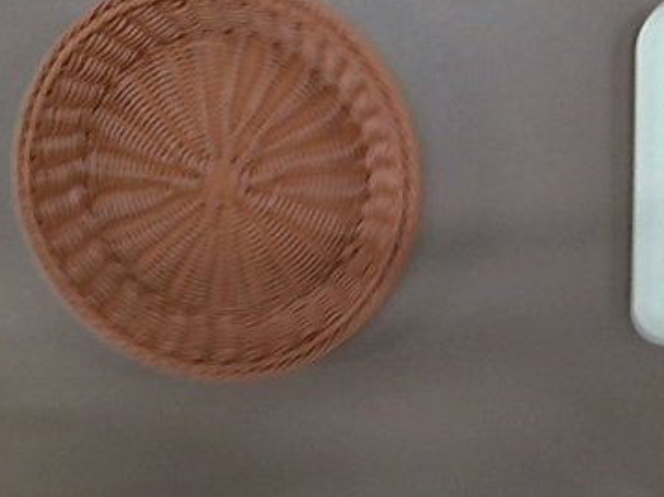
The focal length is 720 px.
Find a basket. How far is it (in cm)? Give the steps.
Position in the image: (217, 151)
Endpoints: (15, 175), (418, 175)
Span in pixels = 418 - 15 = 403 px
Actual span: about 28.9 cm
Distance = focal length * actual span / span in pixels = 720 * 28.9 / 403 = 51.6 cm
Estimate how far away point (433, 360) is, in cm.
60.7
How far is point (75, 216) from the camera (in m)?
0.555
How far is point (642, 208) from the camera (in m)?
0.568
